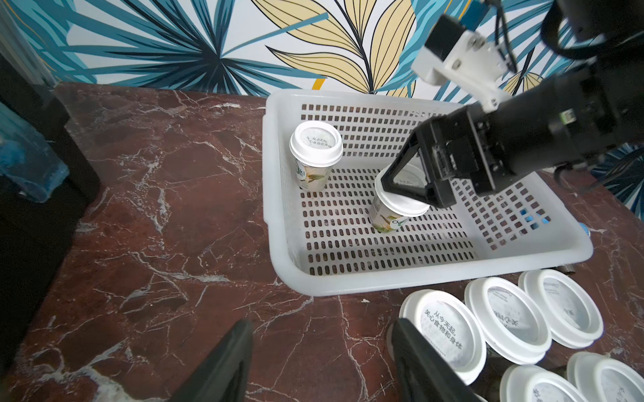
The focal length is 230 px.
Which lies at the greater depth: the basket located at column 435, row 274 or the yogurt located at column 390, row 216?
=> The yogurt is deeper.
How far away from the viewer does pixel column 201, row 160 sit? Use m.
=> Estimated at 0.354 m.
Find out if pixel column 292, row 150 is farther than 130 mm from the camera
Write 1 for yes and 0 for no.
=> 1
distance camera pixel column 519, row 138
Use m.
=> Close to 0.165 m.
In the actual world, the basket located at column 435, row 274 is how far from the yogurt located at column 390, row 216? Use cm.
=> That's roughly 10.5 cm.
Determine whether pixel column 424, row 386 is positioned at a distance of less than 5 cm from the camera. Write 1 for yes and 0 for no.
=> 0
